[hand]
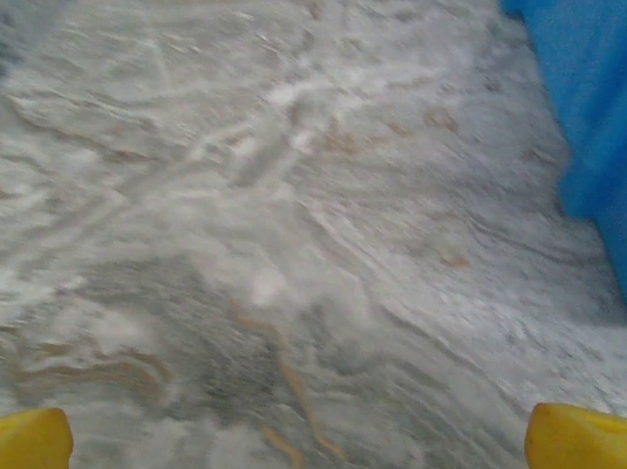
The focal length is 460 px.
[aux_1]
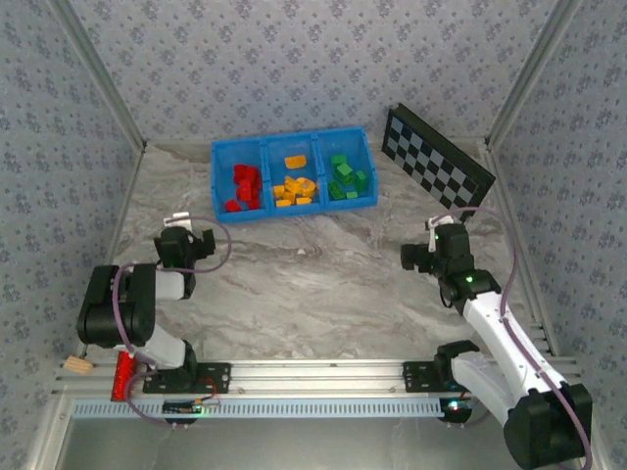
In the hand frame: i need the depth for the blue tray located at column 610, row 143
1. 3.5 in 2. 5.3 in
2

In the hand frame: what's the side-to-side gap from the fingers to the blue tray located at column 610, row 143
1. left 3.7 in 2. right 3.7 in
2

